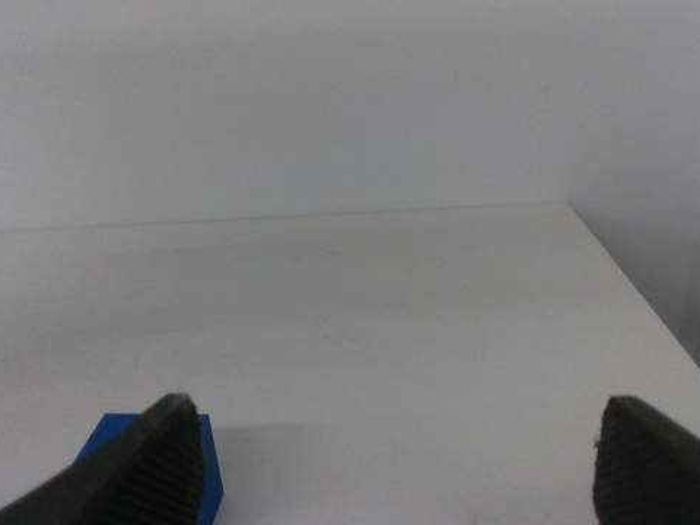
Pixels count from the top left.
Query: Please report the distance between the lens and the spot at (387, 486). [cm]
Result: The spot at (387, 486) sits about 33.5 cm away.
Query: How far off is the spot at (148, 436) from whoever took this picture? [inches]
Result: Somewhere near 3.8 in.
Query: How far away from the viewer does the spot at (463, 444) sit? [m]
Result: The spot at (463, 444) sits about 0.359 m away.
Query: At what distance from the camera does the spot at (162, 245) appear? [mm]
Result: It's about 615 mm away.
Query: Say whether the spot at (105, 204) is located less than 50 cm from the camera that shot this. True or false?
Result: false
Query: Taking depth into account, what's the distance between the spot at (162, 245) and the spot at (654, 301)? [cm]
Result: Estimated: 51.9 cm.
